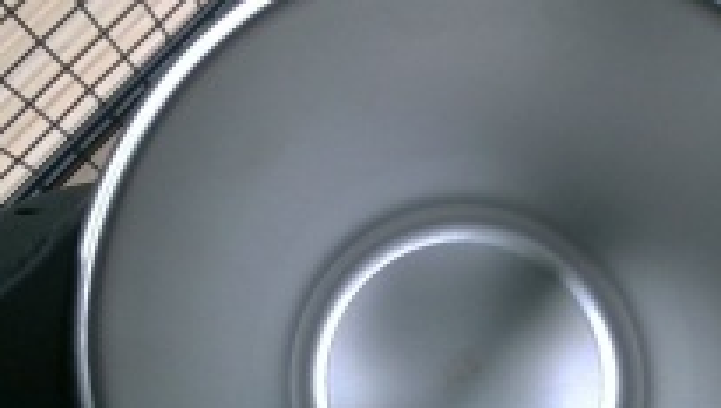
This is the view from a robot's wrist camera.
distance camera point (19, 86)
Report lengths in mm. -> 226 millimeters
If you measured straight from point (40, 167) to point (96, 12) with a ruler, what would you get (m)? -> 0.051 meters
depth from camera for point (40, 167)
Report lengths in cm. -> 21.1 centimeters
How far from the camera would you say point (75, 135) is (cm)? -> 21.1 centimeters
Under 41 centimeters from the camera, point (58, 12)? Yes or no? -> Yes
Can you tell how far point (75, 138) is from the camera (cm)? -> 21.1 centimeters
